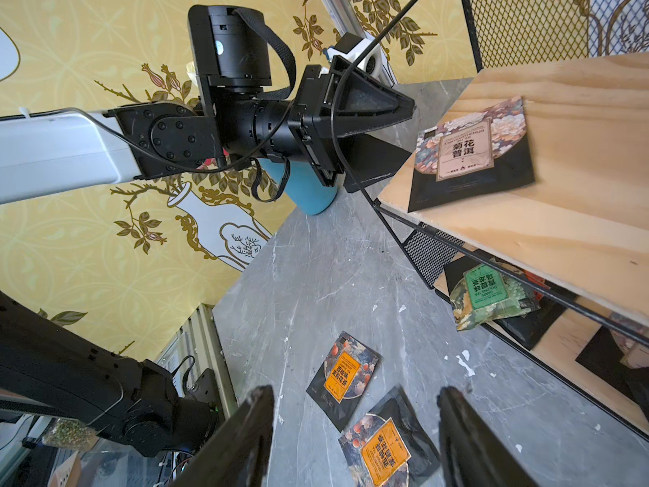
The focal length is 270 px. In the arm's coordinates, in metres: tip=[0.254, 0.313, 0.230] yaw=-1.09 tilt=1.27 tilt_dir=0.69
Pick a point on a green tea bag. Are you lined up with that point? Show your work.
Green tea bag: pixel (488, 296)
Where the gripper would land if lowered vertically: (494, 469)
Offset right in the image ≈ 0.043 m (as if seen from straight overhead; perspective puts the point's pixel left of the landing spot)
Offset up in the image ≈ 0.128 m
Image right, in the arm's axes = (cos(yaw), sin(yaw)) = (cos(-1.09), sin(-1.09)) = (0.462, -0.887)
Image up, in the arm's axes = (-sin(yaw), cos(yaw)) = (0.887, 0.462)
Move = offset right × image right + offset up × image up = 0.043 × (0.462, -0.887) + 0.128 × (0.887, 0.462) = (0.133, 0.021) m
Goal = tip + move = (0.254, 0.313) + (0.133, 0.021) = (0.387, 0.334) m
Distance to move = √(0.133² + 0.021²) = 0.135 m
Lined up (within 0.02 m)? 0.135 ≥ 0.02, so no
